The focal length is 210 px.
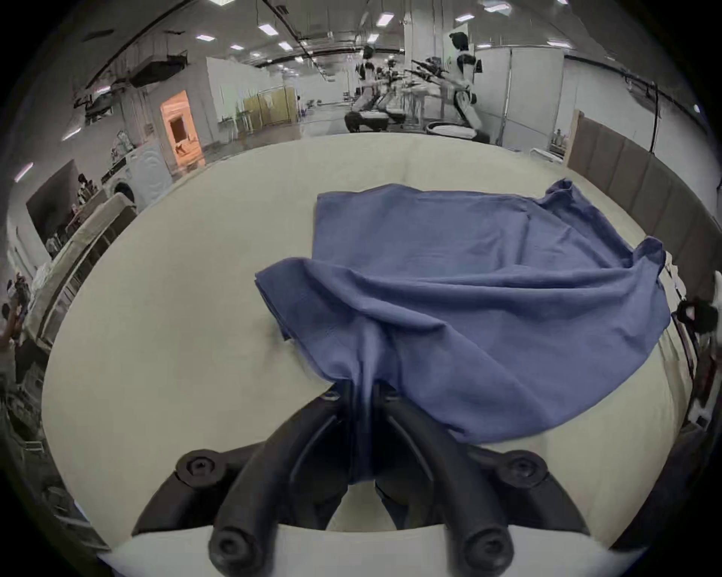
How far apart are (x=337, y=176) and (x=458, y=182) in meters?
0.219

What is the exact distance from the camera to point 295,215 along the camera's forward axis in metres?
0.263

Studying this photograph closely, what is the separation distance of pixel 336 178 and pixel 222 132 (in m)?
6.824

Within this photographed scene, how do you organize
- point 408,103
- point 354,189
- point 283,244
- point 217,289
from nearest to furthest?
1. point 217,289
2. point 283,244
3. point 354,189
4. point 408,103

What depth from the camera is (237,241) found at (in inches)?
9.27

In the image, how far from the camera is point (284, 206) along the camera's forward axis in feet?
0.933

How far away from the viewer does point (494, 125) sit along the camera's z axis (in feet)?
7.162

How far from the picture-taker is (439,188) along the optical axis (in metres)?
0.307

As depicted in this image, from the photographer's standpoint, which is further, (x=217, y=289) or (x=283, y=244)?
(x=283, y=244)

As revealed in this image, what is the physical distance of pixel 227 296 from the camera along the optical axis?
0.586 ft

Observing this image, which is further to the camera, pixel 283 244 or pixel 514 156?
pixel 514 156

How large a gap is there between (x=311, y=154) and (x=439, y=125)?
215.9 centimetres

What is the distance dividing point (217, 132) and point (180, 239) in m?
6.872

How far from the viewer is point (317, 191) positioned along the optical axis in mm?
310

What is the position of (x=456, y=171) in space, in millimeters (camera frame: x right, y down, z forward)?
(196, -244, 370)

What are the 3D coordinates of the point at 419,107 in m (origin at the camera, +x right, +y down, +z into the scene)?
(1.009, -3.183, 2.770)

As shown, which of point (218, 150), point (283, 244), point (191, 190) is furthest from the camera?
point (218, 150)

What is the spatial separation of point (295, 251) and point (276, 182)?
247mm

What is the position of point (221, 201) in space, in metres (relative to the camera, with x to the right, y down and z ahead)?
(-0.274, -0.171, 0.338)

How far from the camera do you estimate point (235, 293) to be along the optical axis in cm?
18.0

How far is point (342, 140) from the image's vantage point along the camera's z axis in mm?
595

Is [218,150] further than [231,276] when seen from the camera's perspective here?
Yes
